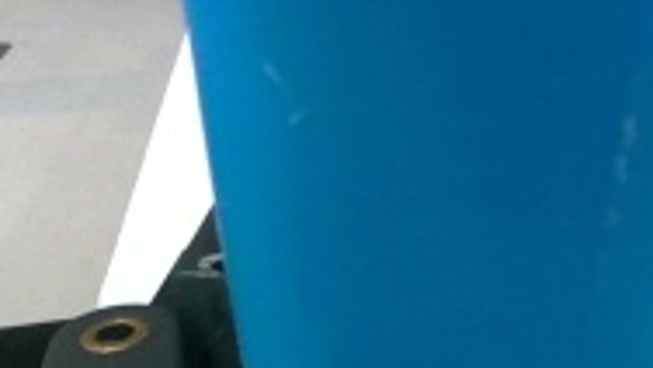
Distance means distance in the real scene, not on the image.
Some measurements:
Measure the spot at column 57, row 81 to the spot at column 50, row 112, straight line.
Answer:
I get 11 centimeters.
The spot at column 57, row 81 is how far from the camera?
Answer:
The spot at column 57, row 81 sits about 161 centimeters away.
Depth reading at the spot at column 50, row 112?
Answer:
Looks like 153 centimeters.
